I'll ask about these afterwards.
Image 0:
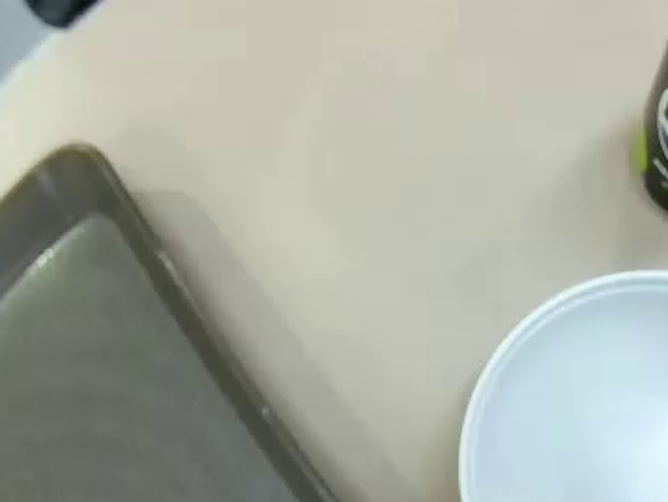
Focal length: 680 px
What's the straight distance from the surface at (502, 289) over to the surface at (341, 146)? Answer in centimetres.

~8.5 cm.

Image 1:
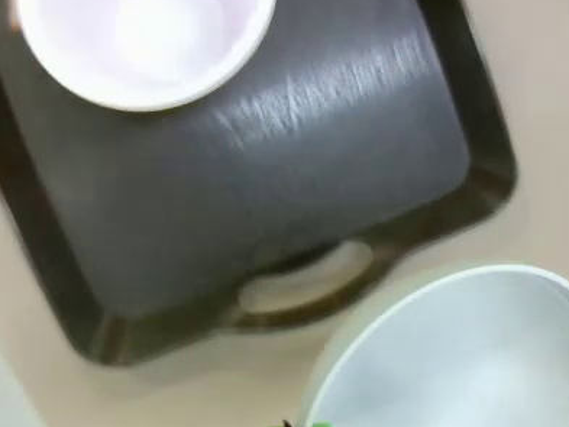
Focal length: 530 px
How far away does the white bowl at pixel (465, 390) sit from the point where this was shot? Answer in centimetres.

~16.4 cm.

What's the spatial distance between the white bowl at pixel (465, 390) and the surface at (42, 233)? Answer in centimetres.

~23.8 cm.

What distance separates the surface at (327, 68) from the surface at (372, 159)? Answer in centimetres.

~6.2 cm.

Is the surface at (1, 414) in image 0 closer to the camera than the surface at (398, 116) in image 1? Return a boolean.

True

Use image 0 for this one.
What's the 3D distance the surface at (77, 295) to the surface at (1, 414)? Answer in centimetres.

~6.1 cm.

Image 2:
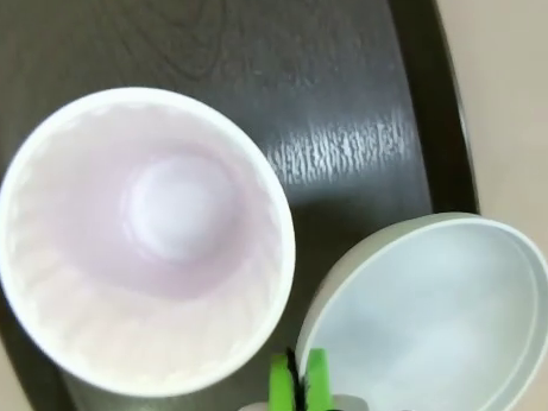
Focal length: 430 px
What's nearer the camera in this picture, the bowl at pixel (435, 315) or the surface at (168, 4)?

The bowl at pixel (435, 315).

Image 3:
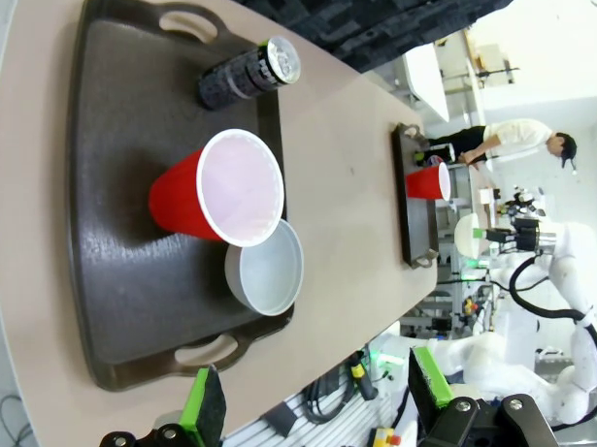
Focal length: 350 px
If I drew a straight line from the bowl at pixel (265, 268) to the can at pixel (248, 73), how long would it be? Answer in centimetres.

~23.8 cm.

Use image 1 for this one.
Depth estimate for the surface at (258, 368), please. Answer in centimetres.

~32.7 cm.

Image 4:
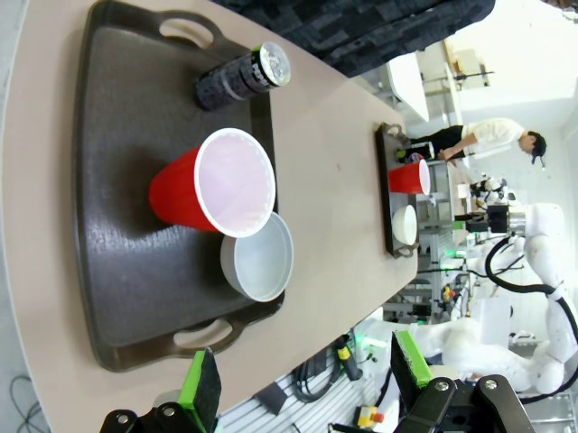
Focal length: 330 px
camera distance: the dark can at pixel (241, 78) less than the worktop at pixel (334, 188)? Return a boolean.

True

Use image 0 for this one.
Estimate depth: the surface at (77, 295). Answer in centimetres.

~26.4 cm.

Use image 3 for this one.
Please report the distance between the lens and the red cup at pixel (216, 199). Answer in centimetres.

~34.8 cm.

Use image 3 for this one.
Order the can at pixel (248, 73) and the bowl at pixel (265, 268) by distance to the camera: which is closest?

The can.

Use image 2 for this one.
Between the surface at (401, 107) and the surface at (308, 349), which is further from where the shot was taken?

The surface at (401, 107).

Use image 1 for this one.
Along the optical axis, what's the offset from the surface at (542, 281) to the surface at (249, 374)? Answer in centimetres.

~18.3 cm.

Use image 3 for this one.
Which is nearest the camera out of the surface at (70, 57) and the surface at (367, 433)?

The surface at (70, 57).

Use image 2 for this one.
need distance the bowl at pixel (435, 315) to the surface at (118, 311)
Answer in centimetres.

~12.4 cm.

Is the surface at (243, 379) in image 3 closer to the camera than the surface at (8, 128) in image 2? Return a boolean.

False

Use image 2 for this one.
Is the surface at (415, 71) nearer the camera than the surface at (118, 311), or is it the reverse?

The surface at (118, 311).

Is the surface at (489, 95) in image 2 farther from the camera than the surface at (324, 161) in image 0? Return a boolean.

False

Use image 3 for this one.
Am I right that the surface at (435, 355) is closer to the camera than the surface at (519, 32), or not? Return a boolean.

True

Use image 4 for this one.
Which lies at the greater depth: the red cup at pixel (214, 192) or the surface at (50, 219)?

The red cup at pixel (214, 192).

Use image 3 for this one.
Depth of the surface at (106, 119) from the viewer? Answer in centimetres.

~30.3 cm.

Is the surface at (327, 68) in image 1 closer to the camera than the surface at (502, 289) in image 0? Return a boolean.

False

